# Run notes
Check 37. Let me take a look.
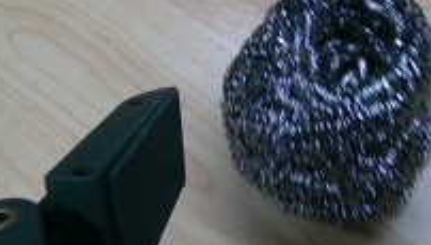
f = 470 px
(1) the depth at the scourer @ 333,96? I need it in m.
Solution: approx. 0.099 m
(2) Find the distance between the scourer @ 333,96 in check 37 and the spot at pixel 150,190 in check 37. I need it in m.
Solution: approx. 0.043 m
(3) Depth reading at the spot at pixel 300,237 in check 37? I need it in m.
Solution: approx. 0.135 m
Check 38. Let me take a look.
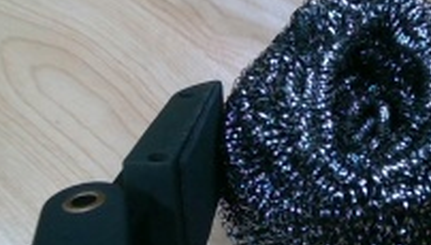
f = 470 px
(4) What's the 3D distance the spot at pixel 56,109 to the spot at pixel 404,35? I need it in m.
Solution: approx. 0.139 m
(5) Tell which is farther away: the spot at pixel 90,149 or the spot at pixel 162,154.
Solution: the spot at pixel 90,149
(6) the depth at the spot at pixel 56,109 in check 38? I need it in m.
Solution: approx. 0.184 m
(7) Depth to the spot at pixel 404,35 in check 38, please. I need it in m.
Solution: approx. 0.080 m
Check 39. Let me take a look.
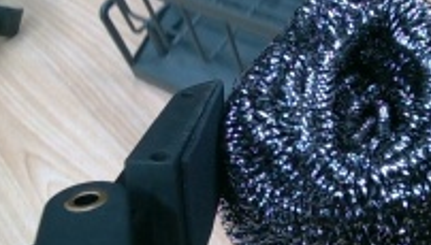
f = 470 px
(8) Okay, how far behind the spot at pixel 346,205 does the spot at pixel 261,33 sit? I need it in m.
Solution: approx. 0.127 m
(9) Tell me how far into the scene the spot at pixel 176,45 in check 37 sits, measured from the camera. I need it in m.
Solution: approx. 0.175 m
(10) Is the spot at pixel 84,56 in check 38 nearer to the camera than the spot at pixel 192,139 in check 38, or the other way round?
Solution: the spot at pixel 192,139 in check 38
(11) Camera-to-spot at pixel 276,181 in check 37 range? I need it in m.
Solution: approx. 0.111 m
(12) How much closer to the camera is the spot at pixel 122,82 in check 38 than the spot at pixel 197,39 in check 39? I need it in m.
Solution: 0.099 m
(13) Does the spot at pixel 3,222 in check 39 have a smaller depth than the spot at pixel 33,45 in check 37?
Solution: no
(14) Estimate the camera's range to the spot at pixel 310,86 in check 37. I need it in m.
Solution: approx. 0.101 m
